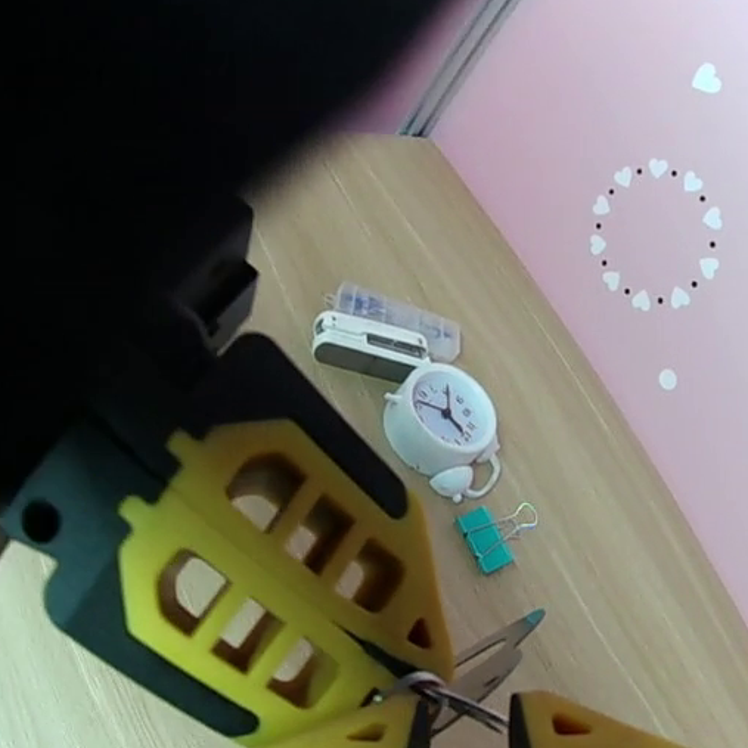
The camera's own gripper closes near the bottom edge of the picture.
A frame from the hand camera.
Query: Quick check: fingertips to the white clock, along the approach axis, how far in cm? Just the number.
Result: 39.2
Query: 20 cm forward along the gripper axis — would that still leave it short of the teal binder clip? Return a boolean.
Result: True
Query: State the lateral offset of the teal binder clip with respect to the gripper tips. Measure in cm. Just the number. Positive means left.
Result: -1.5
Query: Relative to my fingertips, how far to the side is the white clock in cm? Just the number. Positive means left.
Result: 2.2
